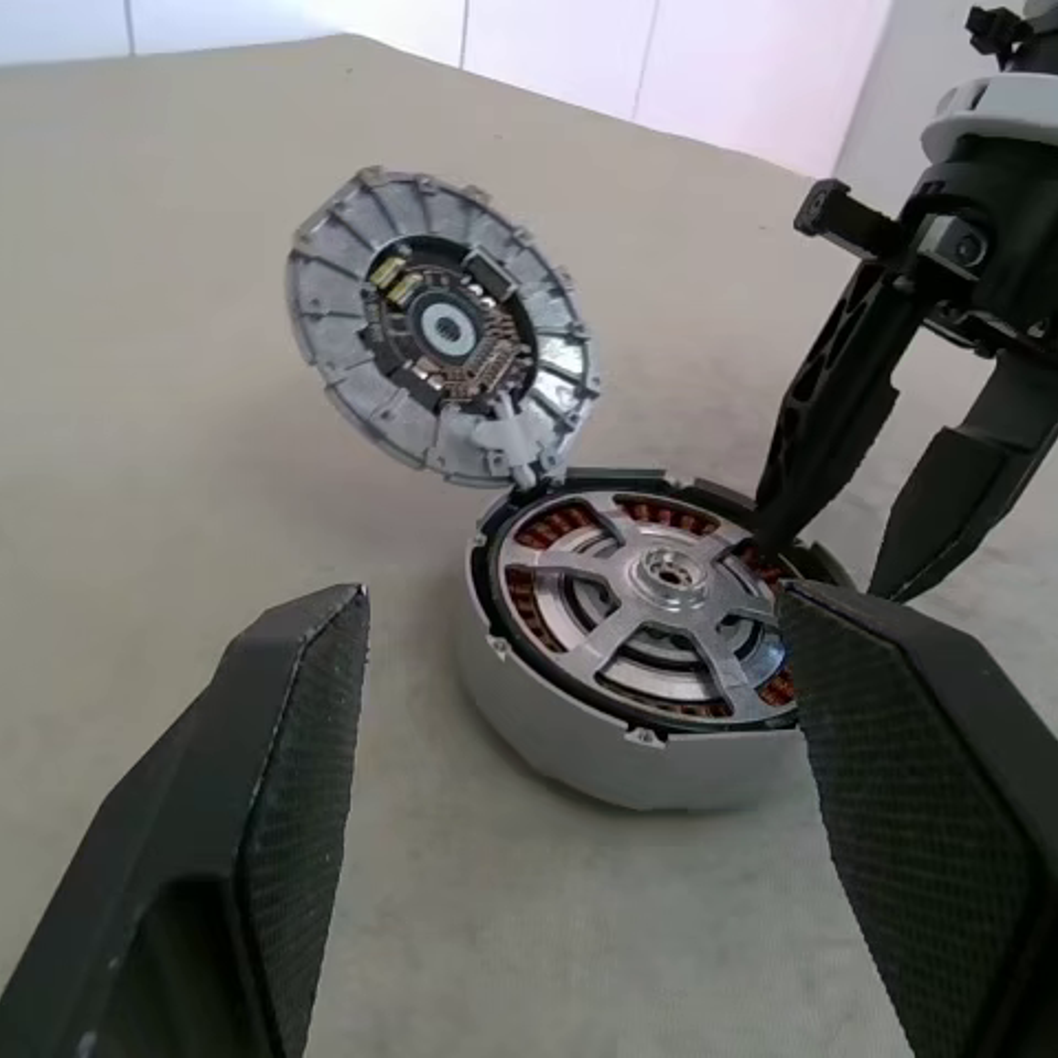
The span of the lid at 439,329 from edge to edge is 3.5 in.
